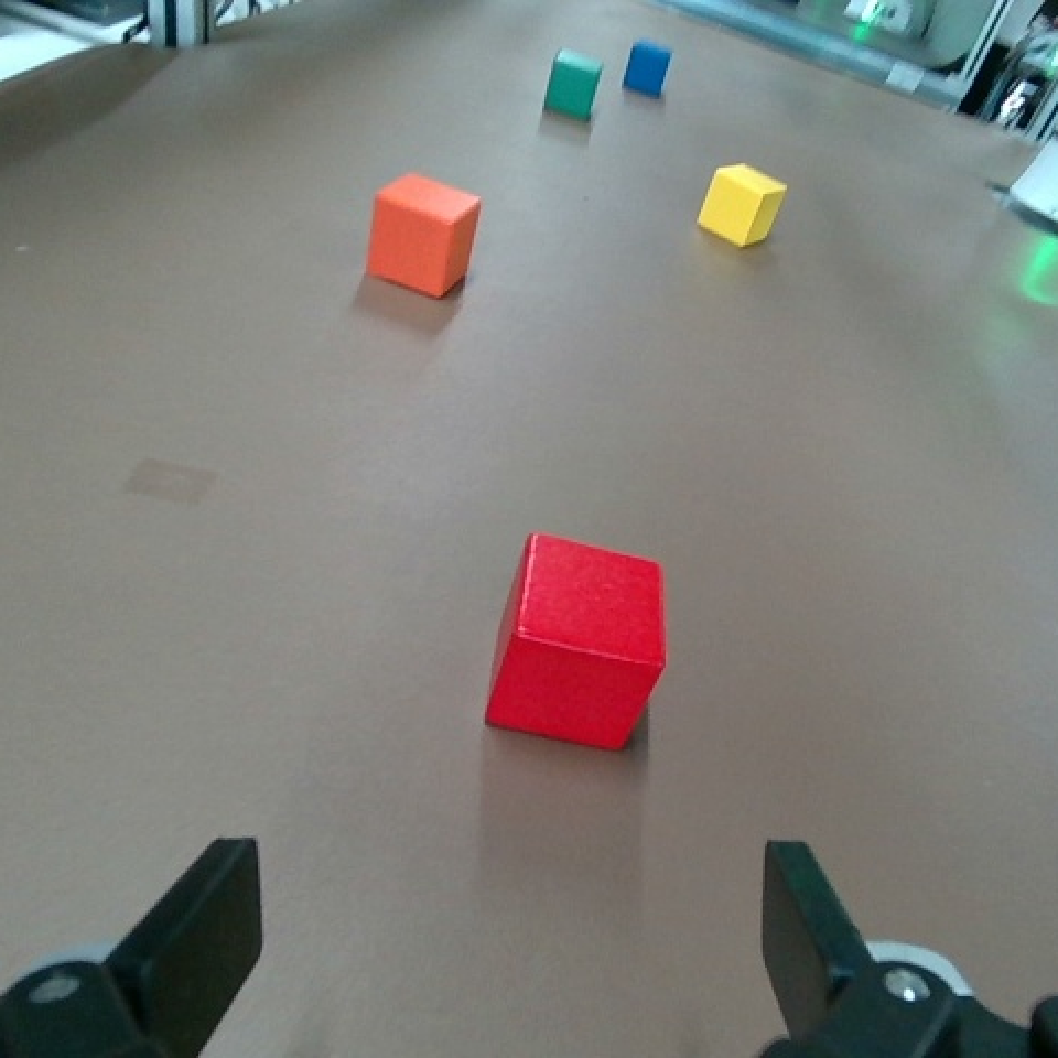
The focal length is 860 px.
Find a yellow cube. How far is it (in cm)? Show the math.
Location: (743, 197)
Edges: (727, 239), (755, 170)
Size in pixels = sqrt((755 - 727)^2 + (239 - 170)^2) = 74 px
True size: about 6.3 cm
Depth = focal length * true size / size in pixels = 860 * 6.3 / 74 = 73.2 cm
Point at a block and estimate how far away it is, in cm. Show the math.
Location: (583, 640)
Edges: (561, 737), (603, 550)
Size in pixels = sqrt((603 - 561)^2 + (737 - 550)^2) = 192 px
True size: about 6.5 cm
Depth = focal length * true size / size in pixels = 860 * 6.5 / 192 = 29.1 cm
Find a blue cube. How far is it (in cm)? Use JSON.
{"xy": [651, 60], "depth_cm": 107.2}
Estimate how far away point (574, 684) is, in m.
0.275
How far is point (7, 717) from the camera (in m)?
0.247
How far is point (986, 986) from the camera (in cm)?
26.8
